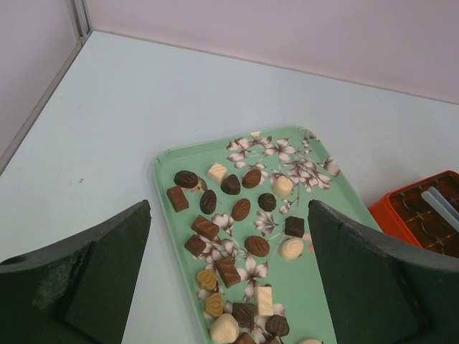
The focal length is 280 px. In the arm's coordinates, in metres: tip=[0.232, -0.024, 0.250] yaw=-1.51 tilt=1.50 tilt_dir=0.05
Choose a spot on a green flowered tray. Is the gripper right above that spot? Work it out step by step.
Green flowered tray: pixel (289, 150)
Where the gripper would land: (196, 299)
Offset right in the image ≈ 0.151 m
Offset up in the image ≈ 0.257 m
Image right, in the arm's axes = (cos(yaw), sin(yaw)) = (cos(-1.51), sin(-1.51)) = (0.061, -0.998)
Image up, in the arm's axes = (-sin(yaw), cos(yaw)) = (0.998, 0.061)
Move = offset right × image right + offset up × image up = 0.151 × (0.061, -0.998) + 0.257 × (0.998, 0.061) = (0.266, -0.135) m
New position = tip + move = (0.232, -0.024) + (0.266, -0.135) = (0.498, -0.159) m
Length of the move = √(0.266² + (-0.135)²) = 0.298 m
Lined up (within 0.02 m)? 0.298 ≥ 0.02, so no
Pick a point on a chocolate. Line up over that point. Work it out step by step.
Chocolate: pixel (201, 226)
Where the gripper would land: (196, 299)
Offset right in the image ≈ 0.001 m
Offset up in the image ≈ 0.093 m
Image right, in the arm's axes = (cos(yaw), sin(yaw)) = (cos(-1.51), sin(-1.51)) = (0.061, -0.998)
Image up, in the arm's axes = (-sin(yaw), cos(yaw)) = (0.998, 0.061)
Move = offset right × image right + offset up × image up = 0.001 × (0.061, -0.998) + 0.093 × (0.998, 0.061) = (0.093, 0.005) m
New position = tip + move = (0.232, -0.024) + (0.093, 0.005) = (0.325, -0.019) m
Length of the move = √(0.093² + 0.005²) = 0.093 m
Lined up already (within 0.02 m)? 0.093 ≥ 0.02, so no
